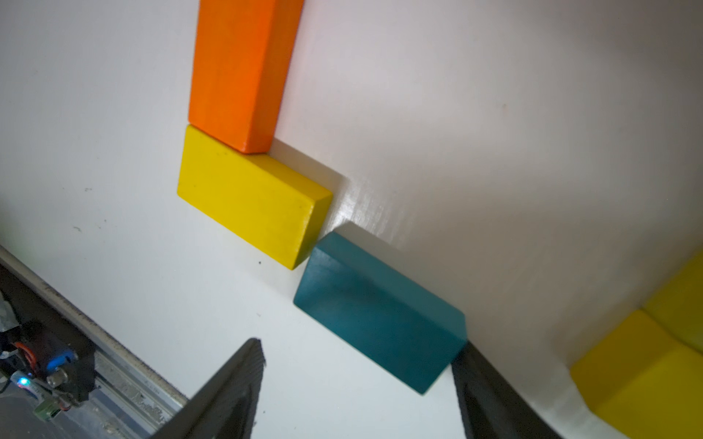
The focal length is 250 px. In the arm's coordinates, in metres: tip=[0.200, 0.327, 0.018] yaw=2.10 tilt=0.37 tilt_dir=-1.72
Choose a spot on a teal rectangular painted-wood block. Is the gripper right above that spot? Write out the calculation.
Teal rectangular painted-wood block: at (384, 314)
Going straight down, the gripper lands at: (361, 338)
Offset right in the image ≈ 0.012 m
Offset up in the image ≈ 0.022 m
Image right, in the arm's axes = (cos(yaw), sin(yaw)) = (cos(2.10), sin(2.10)) = (-0.505, 0.863)
Image up, in the arm's axes = (-sin(yaw), cos(yaw)) = (-0.863, -0.505)
Move = offset right · image right + offset up · image up = 0.012 · (-0.505, 0.863) + 0.022 · (-0.863, -0.505) = (-0.025, -0.001) m
Goal = tip + move = (0.200, 0.327) + (-0.025, -0.001) = (0.175, 0.326) m
Distance to move = √((-0.025)² + (-0.001)²) = 0.025 m
Lined up (within 0.02 m)? 0.025 ≥ 0.02, so no
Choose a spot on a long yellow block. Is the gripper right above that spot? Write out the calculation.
Long yellow block: at (247, 191)
Going straight down, the gripper lands at: (361, 338)
Offset right in the image ≈ -0.040 m
Offset up in the image ≈ 0.059 m
Image right, in the arm's axes = (cos(yaw), sin(yaw)) = (cos(2.10), sin(2.10)) = (-0.505, 0.863)
Image up, in the arm's axes = (-sin(yaw), cos(yaw)) = (-0.863, -0.505)
Move = offset right · image right + offset up · image up = -0.040 · (-0.505, 0.863) + 0.059 · (-0.863, -0.505) = (-0.031, -0.064) m
Goal = tip + move = (0.200, 0.327) + (-0.031, -0.064) = (0.169, 0.263) m
Distance to move = √((-0.031)² + (-0.064)²) = 0.071 m
Lined up (within 0.02 m)? 0.071 ≥ 0.02, so no
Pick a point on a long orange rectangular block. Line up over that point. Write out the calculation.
Long orange rectangular block: at (245, 40)
Going straight down, the gripper lands at: (361, 338)
Offset right in the image ≈ -0.035 m
Offset up in the image ≈ 0.104 m
Image right, in the arm's axes = (cos(yaw), sin(yaw)) = (cos(2.10), sin(2.10)) = (-0.505, 0.863)
Image up, in the arm's axes = (-sin(yaw), cos(yaw)) = (-0.863, -0.505)
Move = offset right · image right + offset up · image up = -0.035 · (-0.505, 0.863) + 0.104 · (-0.863, -0.505) = (-0.072, -0.083) m
Goal = tip + move = (0.200, 0.327) + (-0.072, -0.083) = (0.128, 0.244) m
Distance to move = √((-0.072)² + (-0.083)²) = 0.110 m
Lined up before the move (within 0.02 m)? 0.110 ≥ 0.02, so no
